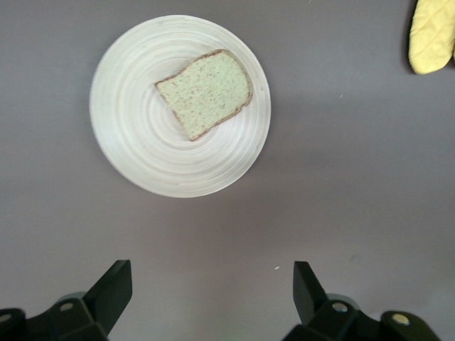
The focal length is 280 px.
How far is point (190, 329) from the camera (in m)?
0.636
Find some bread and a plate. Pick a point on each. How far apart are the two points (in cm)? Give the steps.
Bread: pixel (212, 88), depth ≈ 46.3 cm
Plate: pixel (141, 138), depth ≈ 48.9 cm
Offset across the image ≈ 15.1 cm
Depth offset = 48.9 - 46.3 = 2.6 cm
Distance = √(offset across the image² + depth offset²) = √(15.1² + 2.6²) = 15.3 cm
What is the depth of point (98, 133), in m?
0.454
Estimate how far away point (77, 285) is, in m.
0.563
